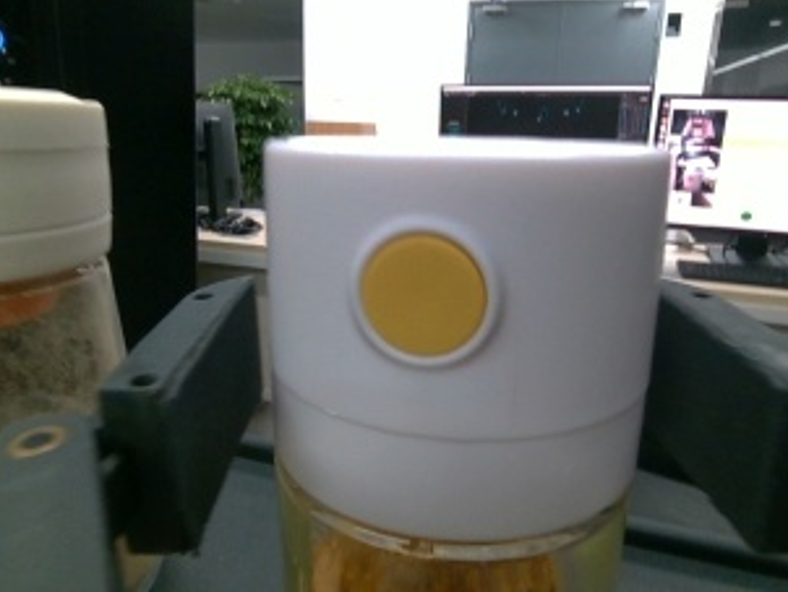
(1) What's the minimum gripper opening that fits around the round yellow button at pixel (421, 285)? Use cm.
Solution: around 1.3 cm
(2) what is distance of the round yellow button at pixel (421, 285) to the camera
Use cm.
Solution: around 5.9 cm
